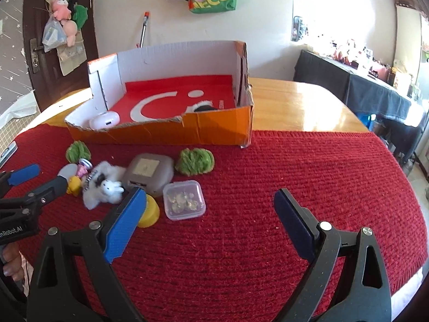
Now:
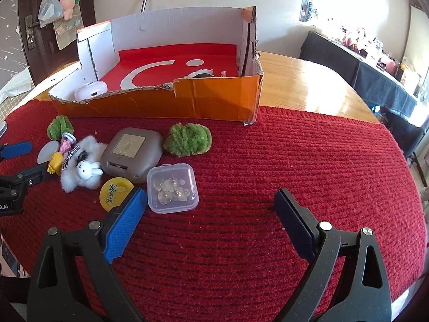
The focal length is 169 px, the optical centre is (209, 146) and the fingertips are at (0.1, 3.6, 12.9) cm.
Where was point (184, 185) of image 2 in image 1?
[193, 197]
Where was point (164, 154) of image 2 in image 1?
[175, 174]
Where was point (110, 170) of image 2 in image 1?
[131, 188]
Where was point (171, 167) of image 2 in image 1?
[182, 184]
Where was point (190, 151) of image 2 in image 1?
[197, 170]
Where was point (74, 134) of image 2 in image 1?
[91, 158]
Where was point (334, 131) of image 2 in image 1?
[321, 145]
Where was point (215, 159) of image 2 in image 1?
[218, 177]
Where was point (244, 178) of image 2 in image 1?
[242, 190]
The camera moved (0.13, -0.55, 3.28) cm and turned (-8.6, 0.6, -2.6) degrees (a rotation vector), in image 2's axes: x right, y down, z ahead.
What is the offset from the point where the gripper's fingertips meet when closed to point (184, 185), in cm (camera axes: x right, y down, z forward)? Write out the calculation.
Same point in image 1: (193, 197)
Lens distortion: small
Corrected for the turn = (193, 197) rotated by (8.6, -0.6, 2.6) degrees = (190, 170)
Shift in y = 170 - 185 = -15 px
Pixels from centre = 170 - 146 = 24 px
Depth = (focal length * move down - pixels from centre * move ahead) / shift = (169 * (-0.55) - 24 * 3.28) / (-15) = (-92.95 - 78.72) / (-15) = -171.67 / (-15) = 11.4 cm
Right of the camera = (x - centre x) * depth / focal length = (184 - 209) * 11.4 / 169 = -1.7 cm
Down from the camera = (y - centre y) * depth / focal length = (185 - 146) * 11.4 / 169 = 2.6 cm
Offset = (right, down, depth) - fingertips = (-1.7, 2.6, 11.4) - (0.1, 3.6, 12.9) = (-1.8, -1.0, -1.5) cm
Between the fingers? maybe
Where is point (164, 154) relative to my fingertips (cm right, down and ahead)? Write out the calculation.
Same point in image 1: (175, 174)
Lens distortion: small
Corrected for the turn = (175, 174) rotated by (8.6, -0.6, 2.6) degrees = (173, 147)
Shift in x = 173 - 164 = 9 px, too small to triangulate
Depth ≈ 14.0 cm
Right of the camera ≈ -3.9 cm
Down from the camera ≈ 0.7 cm
Offset = (right, down, depth) - fingertips = (-3.9, 0.7, 14.0) - (0.1, 3.6, 12.9) = (-4.0, -2.9, 1.1) cm
Between the fingers? no
